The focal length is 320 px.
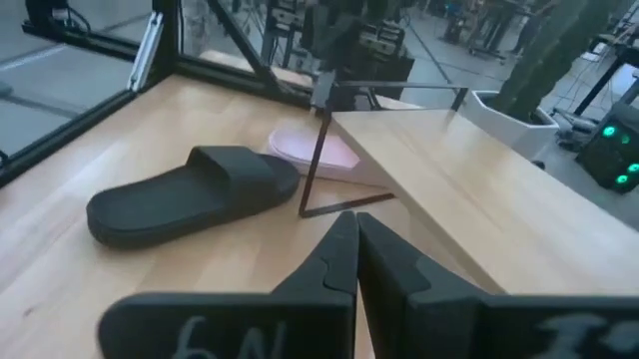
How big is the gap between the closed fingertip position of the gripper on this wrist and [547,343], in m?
0.074

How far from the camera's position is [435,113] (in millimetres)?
402

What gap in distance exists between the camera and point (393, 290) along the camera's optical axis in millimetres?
65

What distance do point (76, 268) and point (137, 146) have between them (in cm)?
20.3

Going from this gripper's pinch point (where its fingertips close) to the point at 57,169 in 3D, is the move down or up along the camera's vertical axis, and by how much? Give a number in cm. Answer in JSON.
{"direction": "up", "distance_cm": 3.1}

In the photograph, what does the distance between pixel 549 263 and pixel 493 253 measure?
0.042 m

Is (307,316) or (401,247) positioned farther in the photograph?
(401,247)

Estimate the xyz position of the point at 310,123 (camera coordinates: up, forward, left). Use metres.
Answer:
(0.106, 0.616, 0.017)

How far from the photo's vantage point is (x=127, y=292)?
28.5cm

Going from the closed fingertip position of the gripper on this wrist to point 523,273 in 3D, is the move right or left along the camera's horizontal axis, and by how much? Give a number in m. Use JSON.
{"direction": "right", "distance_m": 0.121}

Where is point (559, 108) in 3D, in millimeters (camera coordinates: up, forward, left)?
(852, 3845, -2882)

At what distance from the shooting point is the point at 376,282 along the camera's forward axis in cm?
7.5

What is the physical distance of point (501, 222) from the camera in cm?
24.7

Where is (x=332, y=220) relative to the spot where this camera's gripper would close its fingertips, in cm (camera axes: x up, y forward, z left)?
(-3.6, 31.2, -0.7)

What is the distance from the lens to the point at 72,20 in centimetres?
63.6

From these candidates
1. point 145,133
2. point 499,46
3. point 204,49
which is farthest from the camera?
point 499,46

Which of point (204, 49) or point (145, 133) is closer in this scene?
point (145, 133)

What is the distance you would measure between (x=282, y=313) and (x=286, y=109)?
24.67 inches

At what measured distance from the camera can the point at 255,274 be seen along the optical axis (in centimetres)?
33.2

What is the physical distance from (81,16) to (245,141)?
466mm

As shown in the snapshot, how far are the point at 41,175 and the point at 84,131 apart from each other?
0.103 metres

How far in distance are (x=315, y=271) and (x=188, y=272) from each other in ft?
0.947

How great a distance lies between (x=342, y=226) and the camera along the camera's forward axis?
0.309 ft

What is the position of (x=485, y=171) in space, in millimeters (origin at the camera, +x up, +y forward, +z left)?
(8, 311, -161)

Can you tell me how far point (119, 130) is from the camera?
0.465 metres

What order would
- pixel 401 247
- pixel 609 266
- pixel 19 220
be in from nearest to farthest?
pixel 401 247 < pixel 609 266 < pixel 19 220

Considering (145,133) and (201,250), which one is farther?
(145,133)
